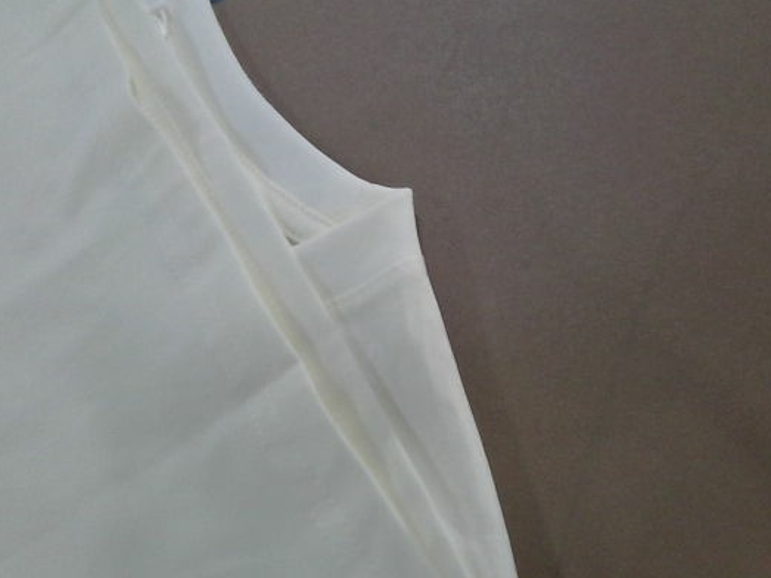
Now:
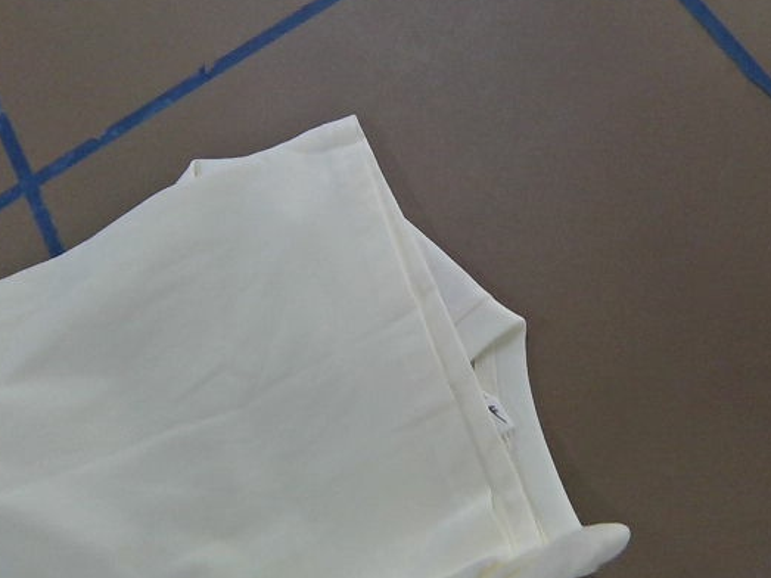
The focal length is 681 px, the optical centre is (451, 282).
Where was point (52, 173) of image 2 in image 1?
out of view
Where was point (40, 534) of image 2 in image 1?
out of view
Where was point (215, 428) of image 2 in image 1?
out of view
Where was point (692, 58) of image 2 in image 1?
out of view
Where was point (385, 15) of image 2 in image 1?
out of view
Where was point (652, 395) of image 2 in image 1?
out of view
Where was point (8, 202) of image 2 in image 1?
out of view
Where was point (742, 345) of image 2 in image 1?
out of view
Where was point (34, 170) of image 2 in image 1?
out of view
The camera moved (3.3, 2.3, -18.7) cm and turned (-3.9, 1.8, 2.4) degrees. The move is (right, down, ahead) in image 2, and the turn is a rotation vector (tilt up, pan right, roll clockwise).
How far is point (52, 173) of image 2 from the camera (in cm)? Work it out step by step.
Same point in image 1: out of view, so can't triangulate
Depth by eye ≈ 41.7 cm
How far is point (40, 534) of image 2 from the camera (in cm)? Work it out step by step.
Same point in image 1: out of view, so can't triangulate
Depth by eye ≈ 34.5 cm
